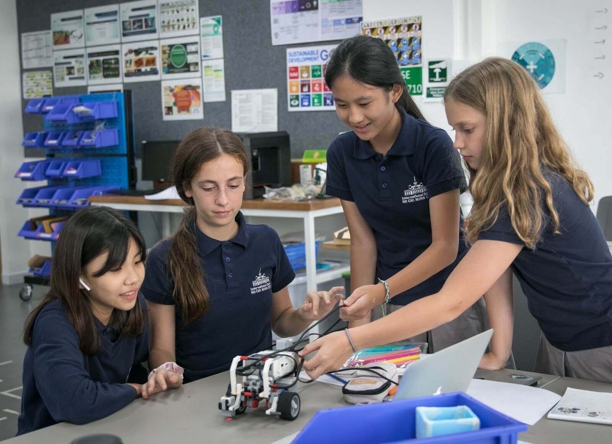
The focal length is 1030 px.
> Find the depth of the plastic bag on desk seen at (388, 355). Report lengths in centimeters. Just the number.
273.8
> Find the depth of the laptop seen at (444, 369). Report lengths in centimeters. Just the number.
224.8
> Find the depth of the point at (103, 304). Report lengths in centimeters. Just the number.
274.3
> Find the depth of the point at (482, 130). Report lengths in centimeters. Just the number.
263.3
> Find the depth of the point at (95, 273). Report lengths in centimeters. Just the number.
270.9
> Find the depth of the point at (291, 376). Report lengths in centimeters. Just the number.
255.0
